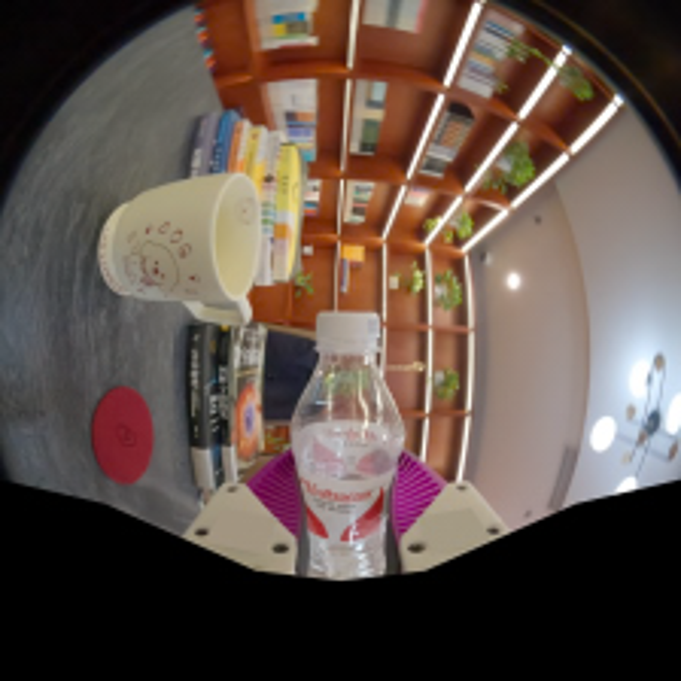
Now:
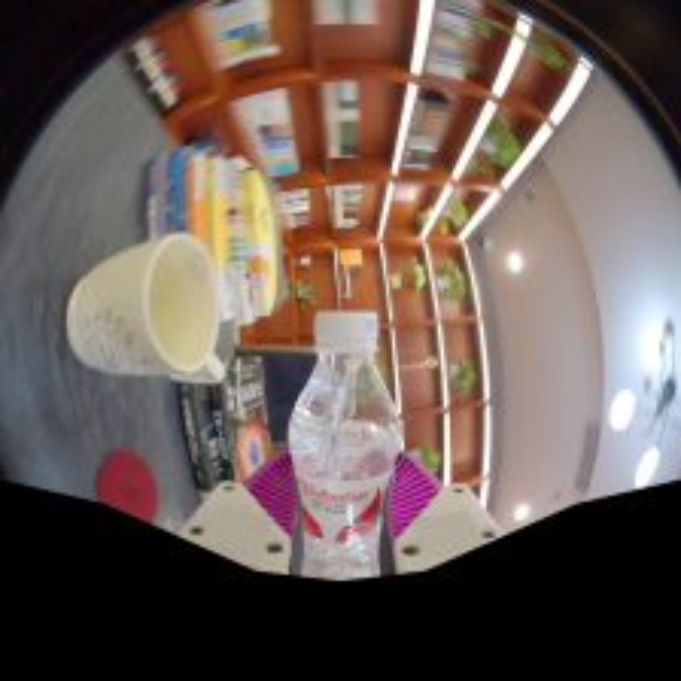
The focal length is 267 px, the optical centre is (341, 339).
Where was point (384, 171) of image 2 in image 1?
[399, 174]
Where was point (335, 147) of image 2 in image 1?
[356, 143]
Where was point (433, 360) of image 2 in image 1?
[420, 364]
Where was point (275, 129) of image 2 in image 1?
[300, 116]
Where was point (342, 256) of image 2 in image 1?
[344, 251]
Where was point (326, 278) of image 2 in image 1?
[326, 269]
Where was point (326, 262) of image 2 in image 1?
[328, 254]
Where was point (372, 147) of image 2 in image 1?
[391, 148]
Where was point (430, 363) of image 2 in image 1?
[417, 366]
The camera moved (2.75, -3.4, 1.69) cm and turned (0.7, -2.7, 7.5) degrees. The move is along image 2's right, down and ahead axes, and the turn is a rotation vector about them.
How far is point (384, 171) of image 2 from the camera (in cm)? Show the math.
Same point in image 1: (399, 174)
Lens distortion: too large to triangulate
Depth ≈ 147.6 cm
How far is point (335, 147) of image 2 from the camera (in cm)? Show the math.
Same point in image 1: (356, 143)
Lens distortion: too large to triangulate
Depth ≈ 130.3 cm
